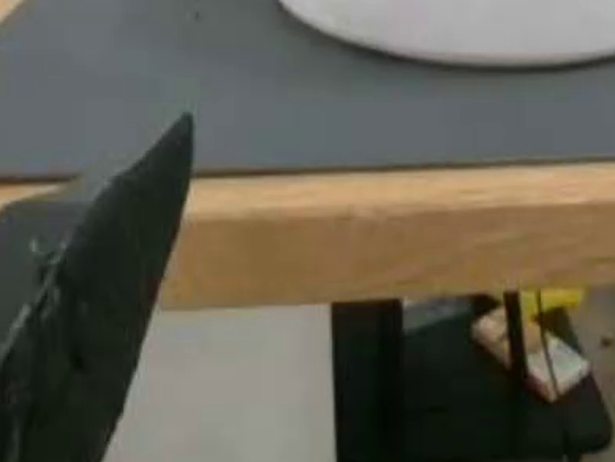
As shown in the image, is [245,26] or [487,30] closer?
[487,30]

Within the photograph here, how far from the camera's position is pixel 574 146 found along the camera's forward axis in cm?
24.5

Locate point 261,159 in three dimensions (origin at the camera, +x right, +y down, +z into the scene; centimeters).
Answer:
(-1.4, -1.8, 25.1)

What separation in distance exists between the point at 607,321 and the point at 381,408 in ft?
1.743

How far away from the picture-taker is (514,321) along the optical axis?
1365 millimetres

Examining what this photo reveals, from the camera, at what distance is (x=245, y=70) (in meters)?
0.300

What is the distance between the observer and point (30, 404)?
0.091 metres

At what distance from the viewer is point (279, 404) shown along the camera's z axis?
1070 millimetres

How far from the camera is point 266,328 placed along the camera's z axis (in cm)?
103.2

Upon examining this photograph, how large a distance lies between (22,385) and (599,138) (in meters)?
0.209

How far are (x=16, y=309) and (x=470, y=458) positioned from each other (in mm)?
1180

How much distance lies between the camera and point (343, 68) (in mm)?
299

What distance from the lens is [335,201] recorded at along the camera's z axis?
23.7cm

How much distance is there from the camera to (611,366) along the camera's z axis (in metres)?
1.396

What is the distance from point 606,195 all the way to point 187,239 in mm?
129

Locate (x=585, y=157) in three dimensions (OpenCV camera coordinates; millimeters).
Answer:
(91, -18, 241)

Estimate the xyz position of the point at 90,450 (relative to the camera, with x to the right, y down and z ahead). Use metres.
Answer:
(-0.027, 0.021, 0.104)

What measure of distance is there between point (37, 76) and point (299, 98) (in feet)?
0.331

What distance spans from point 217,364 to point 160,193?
0.944 m
